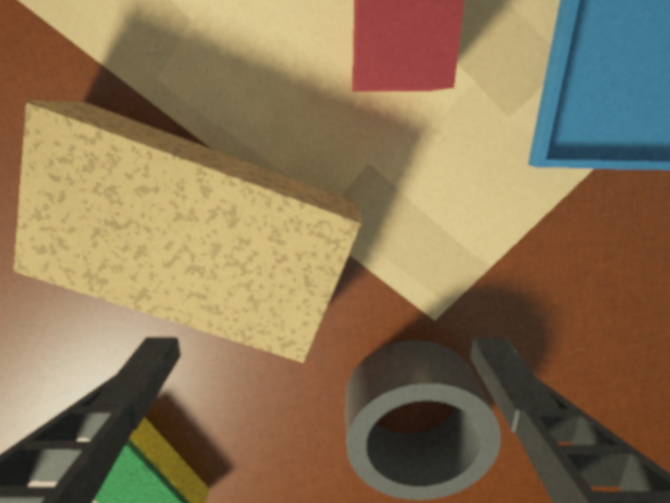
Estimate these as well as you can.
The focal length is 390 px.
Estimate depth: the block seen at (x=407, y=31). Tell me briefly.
Maybe 17.8 centimetres.
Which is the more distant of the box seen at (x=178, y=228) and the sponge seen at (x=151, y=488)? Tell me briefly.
It would be the sponge.
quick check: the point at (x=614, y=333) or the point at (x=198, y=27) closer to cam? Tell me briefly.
Closer: the point at (x=198, y=27)
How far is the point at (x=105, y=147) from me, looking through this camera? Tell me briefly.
19.5 centimetres.
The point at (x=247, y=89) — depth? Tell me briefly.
Roughly 22.9 centimetres.
